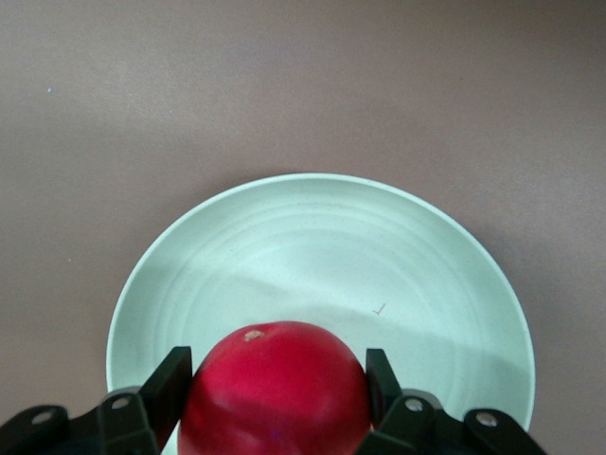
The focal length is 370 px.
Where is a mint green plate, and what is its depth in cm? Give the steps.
Location: (347, 255)
Endpoints: (132, 273), (520, 310)
Size in pixels = √((520 − 132)² + (310 − 273)²) = 390 px
Physical size ≈ 19.7 cm
Depth = focal length × physical size / size in pixels = 370 × 19.7 / 390 = 18.7 cm
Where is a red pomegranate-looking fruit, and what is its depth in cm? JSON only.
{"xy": [280, 388], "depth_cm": 11.5}
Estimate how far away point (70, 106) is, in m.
0.207
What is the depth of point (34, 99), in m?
0.208
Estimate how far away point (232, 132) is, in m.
0.204
